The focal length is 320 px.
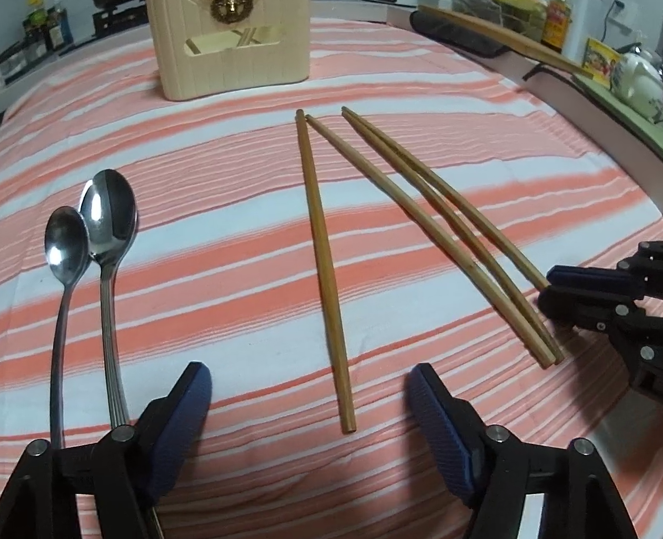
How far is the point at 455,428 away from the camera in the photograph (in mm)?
76

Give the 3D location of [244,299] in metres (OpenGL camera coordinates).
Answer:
(-0.038, -0.013, -0.138)

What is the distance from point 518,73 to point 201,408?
53.0cm

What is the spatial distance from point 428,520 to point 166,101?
1.260ft

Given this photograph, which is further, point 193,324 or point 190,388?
point 193,324

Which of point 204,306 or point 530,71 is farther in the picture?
point 530,71

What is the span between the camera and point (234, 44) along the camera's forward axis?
0.815ft

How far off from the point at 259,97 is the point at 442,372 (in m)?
0.28

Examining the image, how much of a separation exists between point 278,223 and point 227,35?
0.22m

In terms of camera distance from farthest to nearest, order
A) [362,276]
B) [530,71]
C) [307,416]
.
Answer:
[530,71], [362,276], [307,416]

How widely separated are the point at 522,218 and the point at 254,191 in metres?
0.17

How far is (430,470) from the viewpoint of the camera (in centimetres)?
9.7

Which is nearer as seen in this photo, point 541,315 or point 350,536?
point 350,536

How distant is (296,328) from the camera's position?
13.1 centimetres

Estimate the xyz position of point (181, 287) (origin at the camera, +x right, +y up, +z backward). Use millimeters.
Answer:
(-69, -8, -140)

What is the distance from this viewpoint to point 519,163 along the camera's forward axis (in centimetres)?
23.1

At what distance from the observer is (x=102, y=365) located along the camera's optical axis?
4.38 inches

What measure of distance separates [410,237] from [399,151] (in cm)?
8.5

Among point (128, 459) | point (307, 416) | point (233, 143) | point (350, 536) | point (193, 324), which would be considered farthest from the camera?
point (233, 143)

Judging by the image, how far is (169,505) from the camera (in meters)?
0.08

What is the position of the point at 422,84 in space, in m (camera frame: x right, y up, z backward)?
(0.107, 0.211, -0.319)

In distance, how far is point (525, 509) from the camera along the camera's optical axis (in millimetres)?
83

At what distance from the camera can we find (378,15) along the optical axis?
23.05 inches
